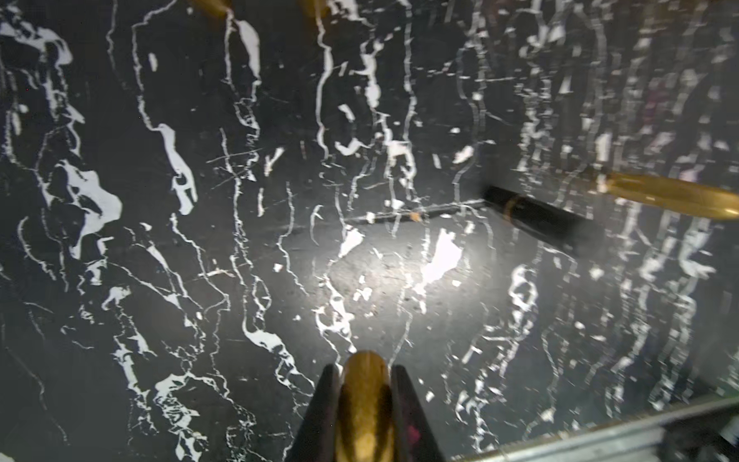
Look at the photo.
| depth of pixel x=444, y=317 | 23.8 centimetres |
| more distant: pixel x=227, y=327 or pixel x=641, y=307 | pixel x=641, y=307 |
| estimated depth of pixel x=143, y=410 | 22.3 centimetres |
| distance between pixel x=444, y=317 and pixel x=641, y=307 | 20.1 centimetres |
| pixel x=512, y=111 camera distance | 19.2 centimetres |
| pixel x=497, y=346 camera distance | 25.7 centimetres |
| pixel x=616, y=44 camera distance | 18.8 centimetres |
